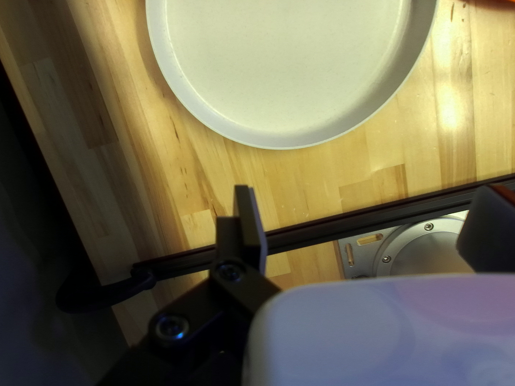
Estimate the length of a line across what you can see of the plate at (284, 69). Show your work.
True size ≈ 22.4 cm
Edge pixels: (163, 74), (408, 74)
Size in the image = 408 - 163 = 245 px
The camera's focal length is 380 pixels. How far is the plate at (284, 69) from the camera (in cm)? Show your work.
Distance from the camera = focal length × true size / size in the image = 380 × 22.4 / 245 = 34.7 cm
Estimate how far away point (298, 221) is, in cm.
42.2
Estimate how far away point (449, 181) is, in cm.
40.0
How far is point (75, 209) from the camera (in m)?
0.425
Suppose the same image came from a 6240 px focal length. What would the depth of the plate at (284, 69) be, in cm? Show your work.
Distance from the camera = focal length × true size / size in the image = 6240 × 22.4 / 245 = 570.5 cm
